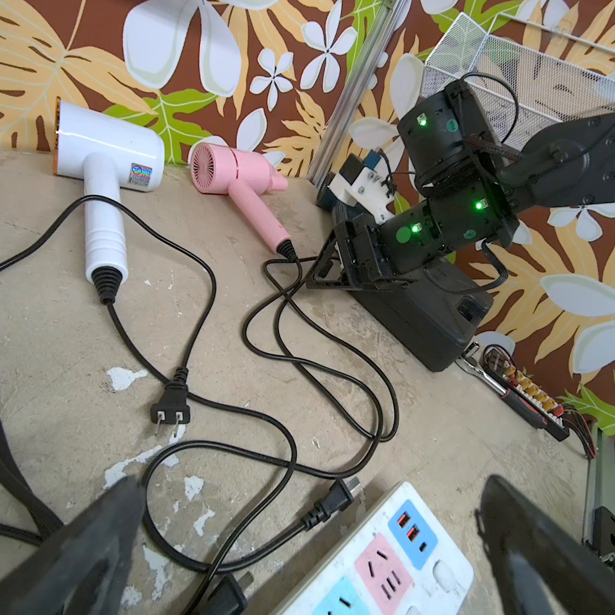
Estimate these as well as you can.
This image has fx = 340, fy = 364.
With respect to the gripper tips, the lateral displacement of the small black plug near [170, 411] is 0.107 metres left.
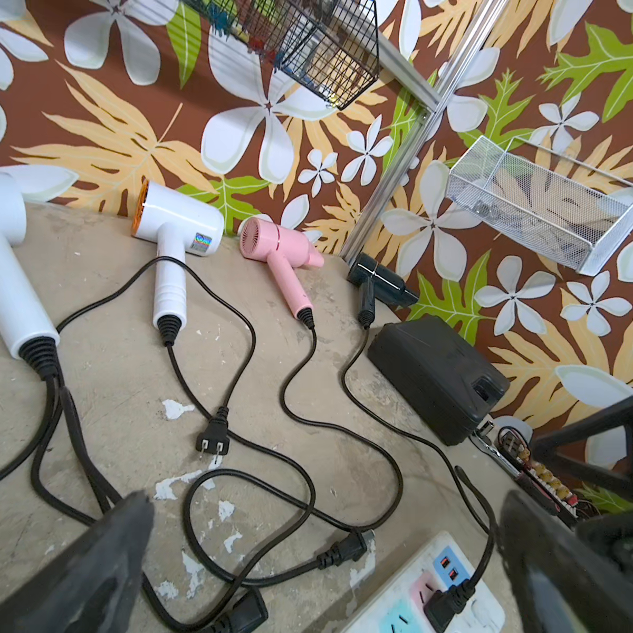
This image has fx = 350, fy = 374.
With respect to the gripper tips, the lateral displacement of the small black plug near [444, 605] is 0.089 metres right.
